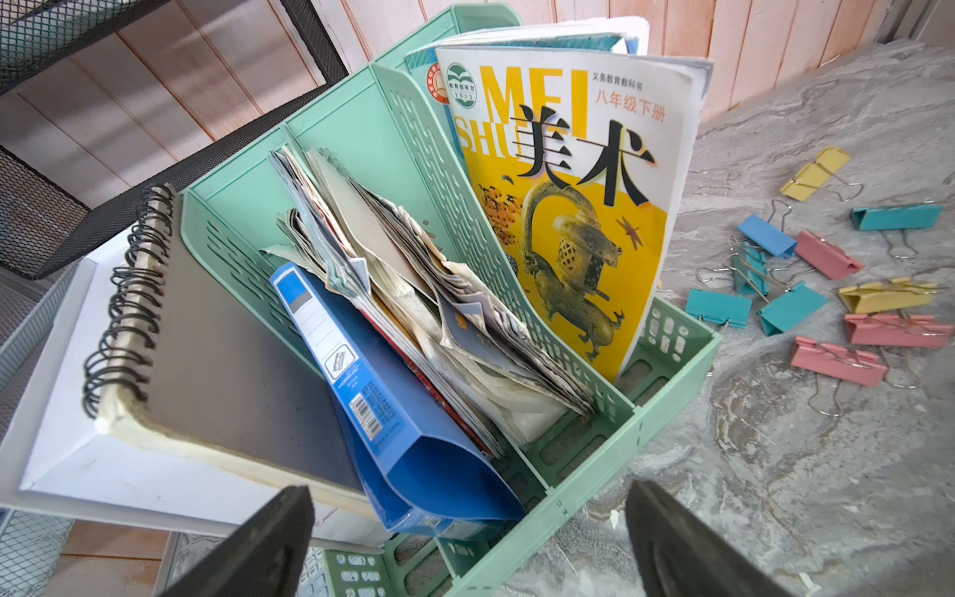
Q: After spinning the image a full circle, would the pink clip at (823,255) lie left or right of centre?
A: right
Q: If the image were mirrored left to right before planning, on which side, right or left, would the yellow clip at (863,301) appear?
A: left
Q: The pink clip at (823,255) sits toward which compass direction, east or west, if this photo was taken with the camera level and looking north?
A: east
